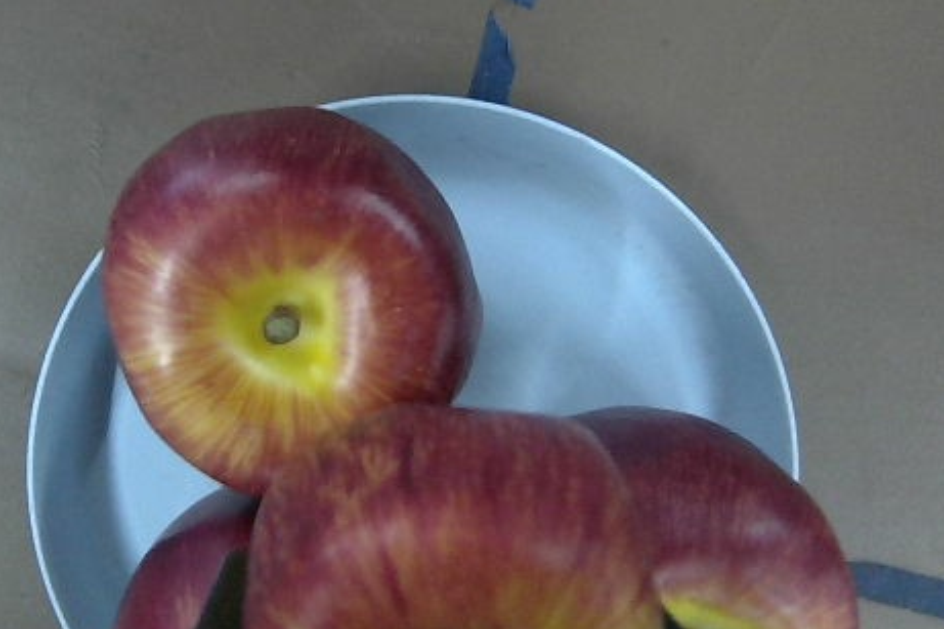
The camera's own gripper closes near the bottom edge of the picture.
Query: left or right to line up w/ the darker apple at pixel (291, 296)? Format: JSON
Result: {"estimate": "left"}
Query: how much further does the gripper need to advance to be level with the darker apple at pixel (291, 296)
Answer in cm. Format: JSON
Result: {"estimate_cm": 1.6}
